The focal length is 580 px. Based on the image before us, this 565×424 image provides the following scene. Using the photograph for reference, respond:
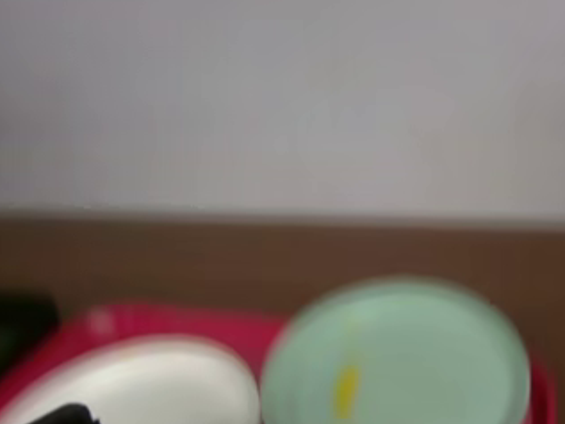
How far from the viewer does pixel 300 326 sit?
0.464 metres

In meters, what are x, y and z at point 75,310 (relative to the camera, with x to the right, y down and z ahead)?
(-0.198, 0.097, 0.599)

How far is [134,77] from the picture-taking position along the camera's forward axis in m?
0.711

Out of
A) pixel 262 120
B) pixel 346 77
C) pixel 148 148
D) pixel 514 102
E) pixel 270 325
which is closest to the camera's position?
pixel 270 325

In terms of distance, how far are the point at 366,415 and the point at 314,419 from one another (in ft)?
0.119

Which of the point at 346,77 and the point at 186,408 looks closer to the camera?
the point at 186,408

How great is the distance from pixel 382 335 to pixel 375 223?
0.235 metres

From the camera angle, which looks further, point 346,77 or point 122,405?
point 346,77

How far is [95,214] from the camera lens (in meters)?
0.815

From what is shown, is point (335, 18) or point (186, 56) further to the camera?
point (186, 56)

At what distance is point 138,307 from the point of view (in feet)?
1.829

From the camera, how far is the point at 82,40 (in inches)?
28.09

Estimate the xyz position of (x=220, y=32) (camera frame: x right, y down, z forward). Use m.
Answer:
(-0.065, -0.195, 0.652)

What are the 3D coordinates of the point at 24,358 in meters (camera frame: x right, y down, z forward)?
(-0.208, 0.121, 0.506)

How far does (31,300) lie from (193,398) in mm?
199

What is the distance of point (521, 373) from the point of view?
15.35 inches

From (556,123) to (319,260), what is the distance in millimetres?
288

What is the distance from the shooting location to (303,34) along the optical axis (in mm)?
620

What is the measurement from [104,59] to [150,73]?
59 millimetres

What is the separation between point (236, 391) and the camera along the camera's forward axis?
17.16 inches

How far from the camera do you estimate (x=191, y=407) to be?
1.442 feet

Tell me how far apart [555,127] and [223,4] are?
14.74 inches

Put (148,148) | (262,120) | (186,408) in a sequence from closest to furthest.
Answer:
1. (186,408)
2. (262,120)
3. (148,148)
